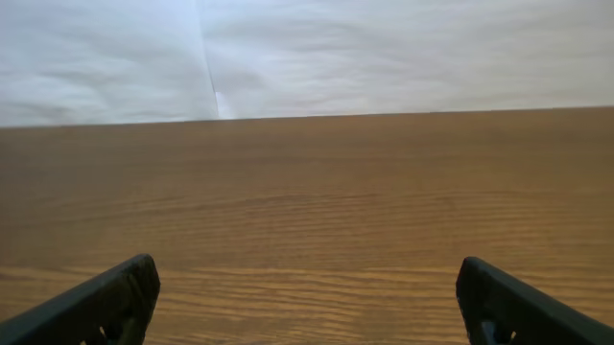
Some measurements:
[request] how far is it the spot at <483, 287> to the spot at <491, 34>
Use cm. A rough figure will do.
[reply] They're about 58 cm apart.
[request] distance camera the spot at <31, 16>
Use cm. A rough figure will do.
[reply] Maybe 56 cm.
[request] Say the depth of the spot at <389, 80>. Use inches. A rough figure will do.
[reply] 23 in.
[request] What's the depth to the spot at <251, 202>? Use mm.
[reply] Its depth is about 409 mm.
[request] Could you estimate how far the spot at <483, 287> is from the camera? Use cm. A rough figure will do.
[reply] Roughly 8 cm from the viewpoint.
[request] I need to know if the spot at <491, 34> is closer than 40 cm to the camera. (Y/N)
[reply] N
